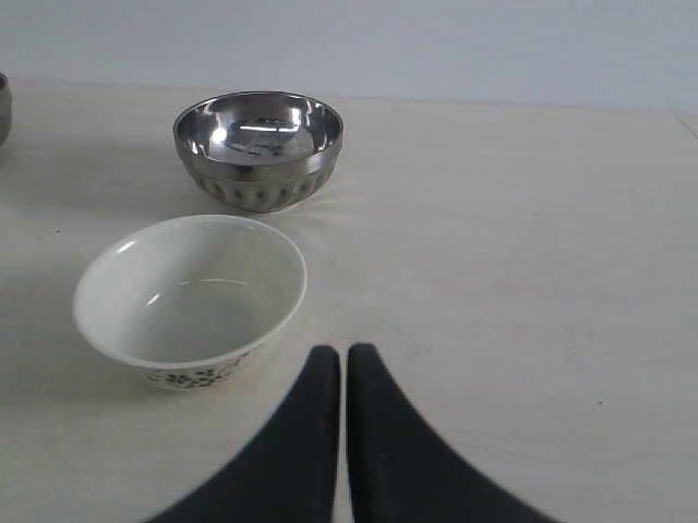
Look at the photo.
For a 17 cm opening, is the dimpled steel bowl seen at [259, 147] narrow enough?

yes

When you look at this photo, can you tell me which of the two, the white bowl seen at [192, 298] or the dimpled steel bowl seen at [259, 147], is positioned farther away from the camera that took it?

the dimpled steel bowl

